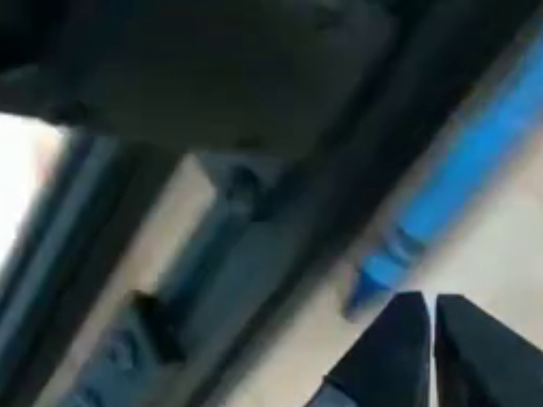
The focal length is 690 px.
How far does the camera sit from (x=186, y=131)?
0.292 ft

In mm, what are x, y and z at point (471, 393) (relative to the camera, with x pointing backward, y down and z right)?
(-78, 22, 23)

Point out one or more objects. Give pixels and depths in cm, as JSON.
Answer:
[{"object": "blue crayon", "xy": [535, 67], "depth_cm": 10.0}]

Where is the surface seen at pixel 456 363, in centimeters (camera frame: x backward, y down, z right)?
(-8.3, 2.0, 2.3)

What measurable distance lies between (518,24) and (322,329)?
0.07m

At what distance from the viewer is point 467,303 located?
9.8 cm

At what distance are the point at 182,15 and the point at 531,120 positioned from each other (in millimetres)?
57

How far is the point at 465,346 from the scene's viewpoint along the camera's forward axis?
83mm

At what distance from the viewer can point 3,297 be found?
203 mm

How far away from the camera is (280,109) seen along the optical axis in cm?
9.4

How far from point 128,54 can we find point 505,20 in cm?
5.6

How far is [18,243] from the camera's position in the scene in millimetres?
199

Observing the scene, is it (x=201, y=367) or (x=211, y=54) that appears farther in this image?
(x=201, y=367)

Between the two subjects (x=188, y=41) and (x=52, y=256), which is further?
(x=52, y=256)

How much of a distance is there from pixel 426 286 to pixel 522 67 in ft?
0.14

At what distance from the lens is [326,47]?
89mm

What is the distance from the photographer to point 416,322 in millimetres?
91

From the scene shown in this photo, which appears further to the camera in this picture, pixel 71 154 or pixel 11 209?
pixel 11 209
